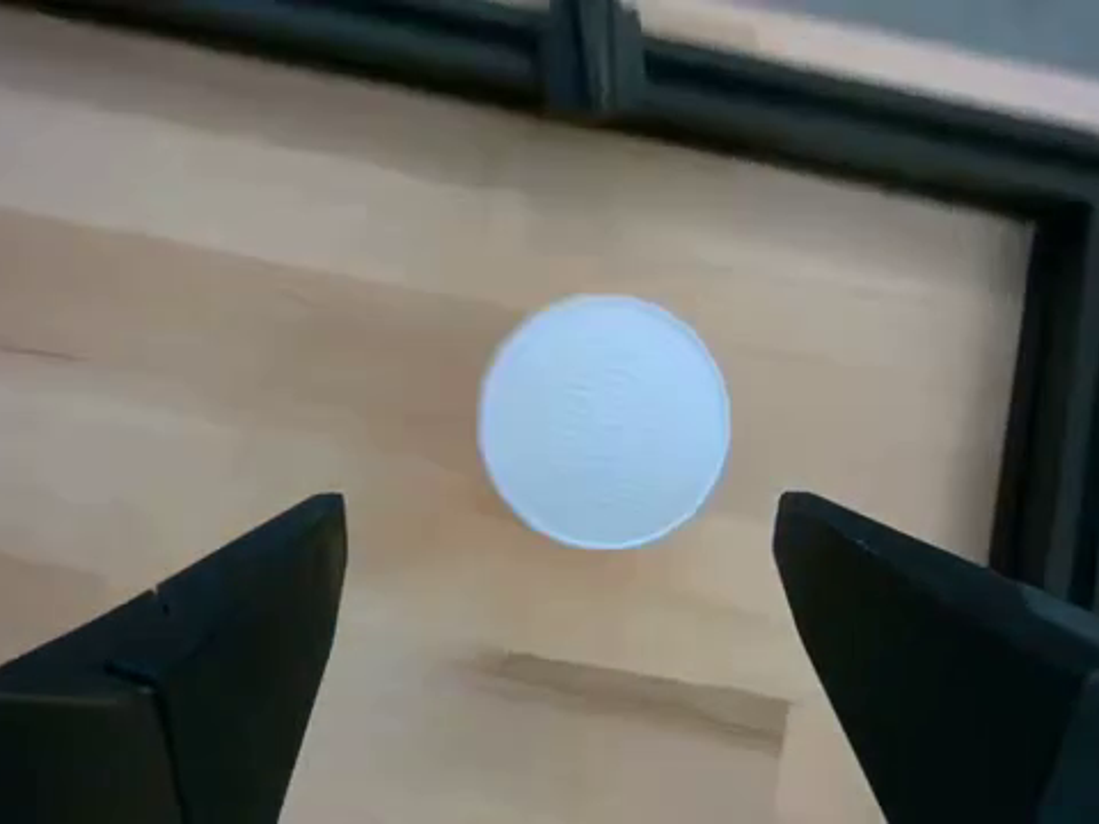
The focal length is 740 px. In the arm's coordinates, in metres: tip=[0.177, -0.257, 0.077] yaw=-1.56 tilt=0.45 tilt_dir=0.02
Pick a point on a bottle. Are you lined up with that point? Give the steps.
Bottle: pixel (603, 422)
Where the gripper would land: (559, 523)
Error right in the image ≈ 0.009 m
Error up in the image ≈ 0.018 m
Image right, in the arm's axes = (cos(yaw), sin(yaw)) = (cos(-1.56), sin(-1.56)) = (0.011, -1.000)
Image up, in the arm's axes = (-sin(yaw), cos(yaw)) = (1.000, 0.011)
Move = error right × image right + error up × image up = 0.009 × (0.011, -1.000) + 0.018 × (1.000, 0.011) = (0.018, -0.009) m
Target = tip + move = (0.177, -0.257) + (0.018, -0.009) = (0.195, -0.266) m
Distance to move = √(0.018² + (-0.009)²) = 0.02012 m
Lined up (within 0.02 m)? 0.02012 ≥ 0.02, so no
